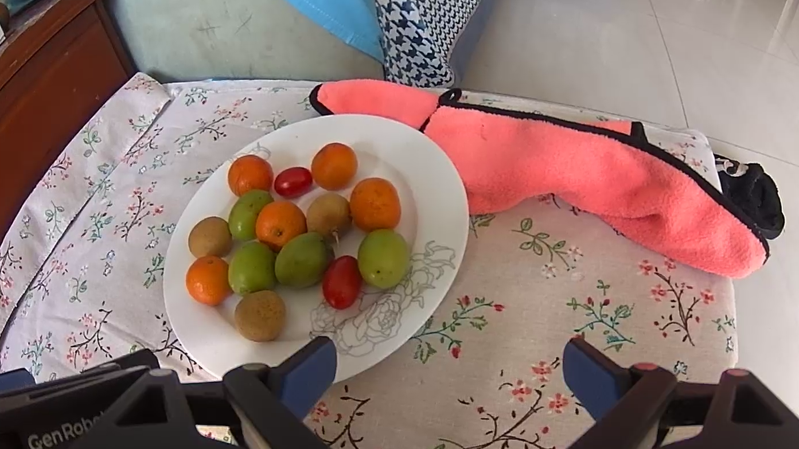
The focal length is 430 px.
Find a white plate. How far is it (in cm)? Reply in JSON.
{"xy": [379, 322], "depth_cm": 21.5}
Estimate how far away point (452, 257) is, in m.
0.229
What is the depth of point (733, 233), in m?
0.215
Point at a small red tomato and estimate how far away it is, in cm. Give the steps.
Position in the image: (341, 283)
Edge pixels: (334, 260), (348, 306)
Size in the image = √((348 − 334)² + (306 − 260)²) = 48 px
Actual size ≈ 2.6 cm
Depth = focal length × actual size ÷ size in the image = 430 × 2.6 ÷ 48 = 23.3 cm
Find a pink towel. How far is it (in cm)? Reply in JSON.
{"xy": [507, 156], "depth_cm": 25.8}
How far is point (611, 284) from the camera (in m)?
0.243
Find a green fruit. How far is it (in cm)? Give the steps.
Position in the image: (383, 257)
Edge pixels: (383, 229), (383, 288)
Size in the image = 288 − 229 = 59 px
Actual size ≈ 3.1 cm
Depth = focal length × actual size ÷ size in the image = 430 × 3.1 ÷ 59 = 22.6 cm
